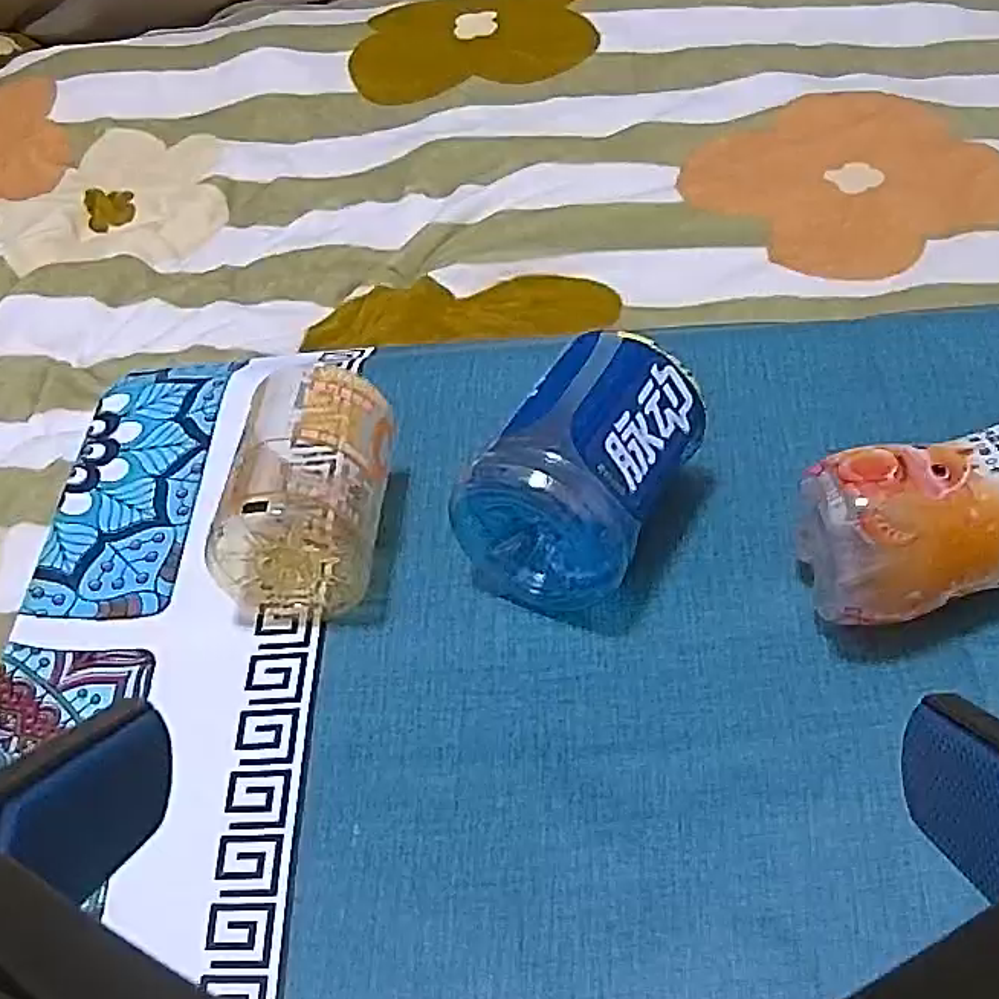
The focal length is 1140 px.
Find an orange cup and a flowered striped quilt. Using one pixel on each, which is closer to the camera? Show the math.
Orange cup: pixel (934, 518), depth ≈ 34.3 cm
Flowered striped quilt: pixel (407, 156), depth ≈ 101.8 cm
Compare the depths: 34.3 < 101.8
Closer to the camera: orange cup
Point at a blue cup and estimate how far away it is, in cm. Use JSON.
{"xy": [578, 472], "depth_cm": 36.9}
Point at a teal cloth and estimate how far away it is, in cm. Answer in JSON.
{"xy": [559, 767], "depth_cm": 35.8}
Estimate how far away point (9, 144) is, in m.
1.143
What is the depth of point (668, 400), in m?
0.400
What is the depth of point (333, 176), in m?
1.021
